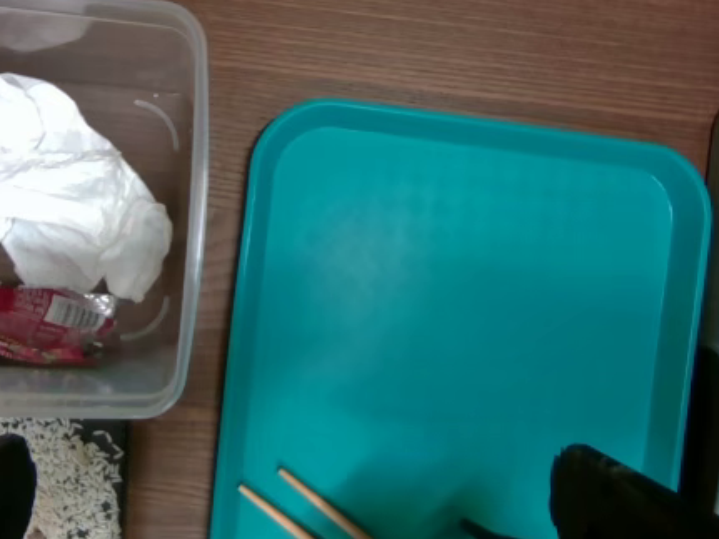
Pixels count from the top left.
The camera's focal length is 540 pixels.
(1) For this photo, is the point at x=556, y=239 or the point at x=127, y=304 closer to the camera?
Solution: point at x=127, y=304
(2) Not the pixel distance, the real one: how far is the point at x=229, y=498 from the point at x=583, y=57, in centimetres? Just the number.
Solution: 36.8
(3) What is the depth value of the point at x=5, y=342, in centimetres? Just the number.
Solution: 27.5
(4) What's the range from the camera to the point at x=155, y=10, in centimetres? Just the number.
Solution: 22.4
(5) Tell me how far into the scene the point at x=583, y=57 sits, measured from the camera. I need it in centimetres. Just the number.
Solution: 38.0
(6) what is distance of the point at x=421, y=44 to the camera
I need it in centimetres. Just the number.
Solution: 35.6
